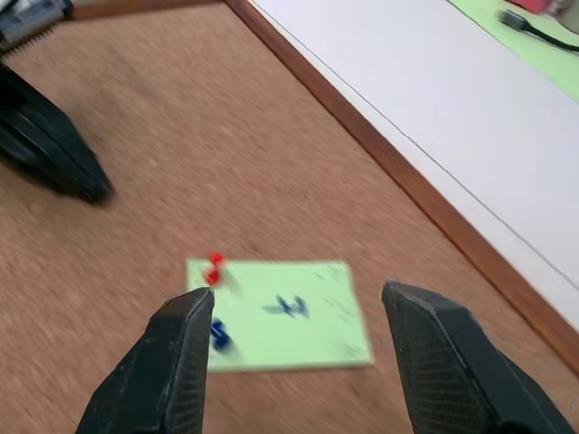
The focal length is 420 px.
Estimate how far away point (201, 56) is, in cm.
28.4
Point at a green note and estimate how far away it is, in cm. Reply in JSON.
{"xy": [291, 314], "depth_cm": 18.0}
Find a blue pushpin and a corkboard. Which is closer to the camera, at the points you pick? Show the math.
Blue pushpin: at (219, 337), depth ~ 16.9 cm
Corkboard: at (222, 156), depth ~ 23.1 cm
Depths: 16.9 < 23.1
Answer: blue pushpin
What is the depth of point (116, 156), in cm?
22.1
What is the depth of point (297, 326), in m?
0.18
